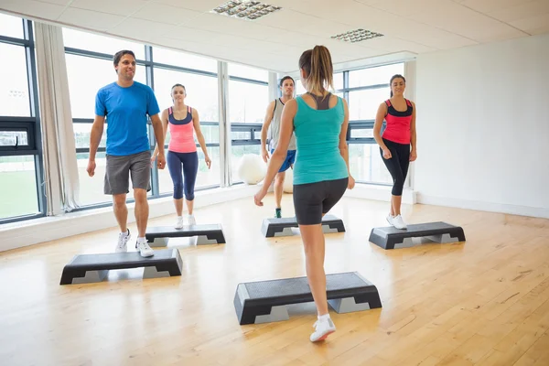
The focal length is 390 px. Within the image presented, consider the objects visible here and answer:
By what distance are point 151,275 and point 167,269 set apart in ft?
0.44

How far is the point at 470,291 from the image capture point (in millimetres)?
2676

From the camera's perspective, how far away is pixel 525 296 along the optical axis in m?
2.55

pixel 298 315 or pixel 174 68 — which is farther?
pixel 174 68

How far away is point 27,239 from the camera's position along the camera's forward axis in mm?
4176

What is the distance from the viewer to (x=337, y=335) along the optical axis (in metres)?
2.12

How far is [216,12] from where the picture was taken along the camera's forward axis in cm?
406

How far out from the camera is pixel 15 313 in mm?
2473

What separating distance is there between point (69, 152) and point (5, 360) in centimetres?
333

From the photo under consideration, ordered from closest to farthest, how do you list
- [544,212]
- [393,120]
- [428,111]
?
[393,120] < [544,212] < [428,111]

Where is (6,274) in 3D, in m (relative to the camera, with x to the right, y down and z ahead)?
(-2.25, 0.77, 3.24)

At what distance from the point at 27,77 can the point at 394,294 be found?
461cm

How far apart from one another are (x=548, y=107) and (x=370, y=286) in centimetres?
410

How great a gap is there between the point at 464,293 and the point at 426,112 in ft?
13.3

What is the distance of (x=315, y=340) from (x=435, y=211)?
13.6 feet

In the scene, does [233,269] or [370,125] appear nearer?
[233,269]

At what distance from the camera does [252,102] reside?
8.00 meters

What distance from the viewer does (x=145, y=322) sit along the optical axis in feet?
7.59

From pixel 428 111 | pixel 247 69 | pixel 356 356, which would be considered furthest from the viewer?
pixel 247 69

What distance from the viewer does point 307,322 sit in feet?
7.49

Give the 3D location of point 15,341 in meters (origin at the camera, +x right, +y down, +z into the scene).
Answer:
(-1.42, 0.87, 2.10)

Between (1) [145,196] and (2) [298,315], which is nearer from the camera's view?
(2) [298,315]

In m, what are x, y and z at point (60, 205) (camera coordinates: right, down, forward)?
(-2.62, 0.28, 4.73)
